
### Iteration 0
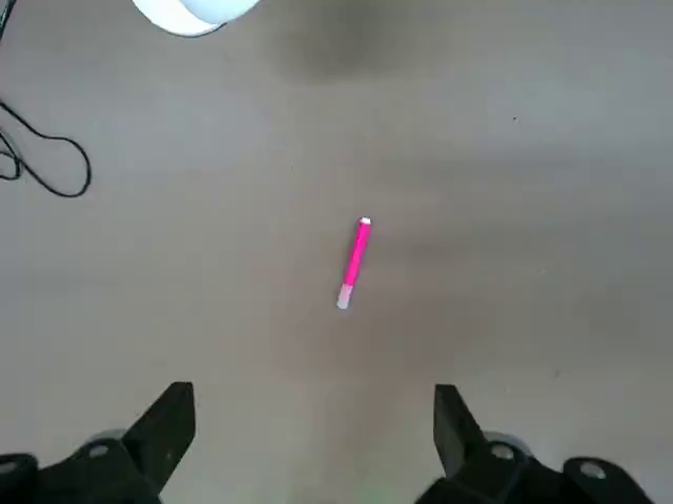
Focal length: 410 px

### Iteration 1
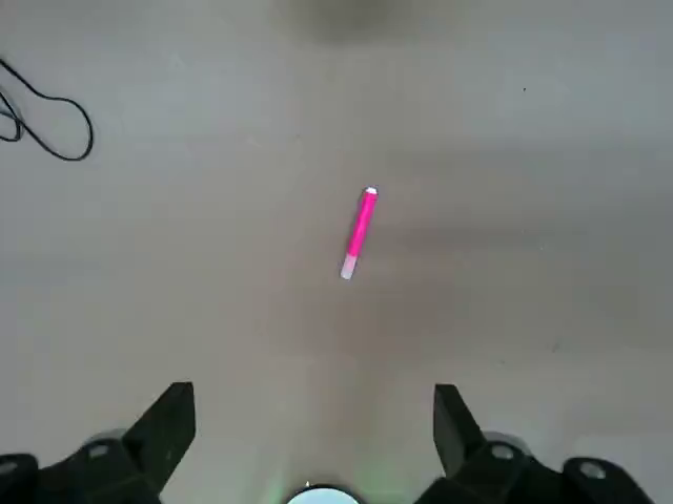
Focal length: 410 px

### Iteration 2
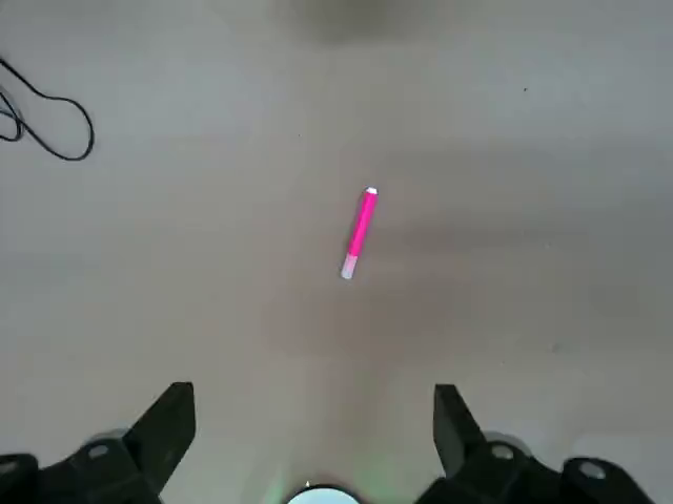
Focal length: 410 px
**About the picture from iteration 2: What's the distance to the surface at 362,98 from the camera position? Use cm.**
about 52.0 cm

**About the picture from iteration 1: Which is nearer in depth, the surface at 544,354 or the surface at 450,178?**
the surface at 450,178

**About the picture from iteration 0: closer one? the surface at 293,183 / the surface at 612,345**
the surface at 293,183

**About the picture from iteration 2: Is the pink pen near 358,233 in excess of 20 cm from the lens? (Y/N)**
Y

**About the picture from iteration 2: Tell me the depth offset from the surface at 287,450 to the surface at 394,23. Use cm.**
about -18.4 cm

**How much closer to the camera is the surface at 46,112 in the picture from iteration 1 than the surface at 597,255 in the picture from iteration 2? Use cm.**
9.3 cm

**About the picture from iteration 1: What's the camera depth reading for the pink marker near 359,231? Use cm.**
about 56.2 cm

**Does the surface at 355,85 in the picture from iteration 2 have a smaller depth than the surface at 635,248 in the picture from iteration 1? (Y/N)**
Y

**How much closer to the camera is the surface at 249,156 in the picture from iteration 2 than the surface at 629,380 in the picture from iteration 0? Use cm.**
11.1 cm

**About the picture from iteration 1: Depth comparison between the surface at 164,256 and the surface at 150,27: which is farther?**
the surface at 164,256

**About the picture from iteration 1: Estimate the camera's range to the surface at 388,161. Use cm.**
about 54.5 cm

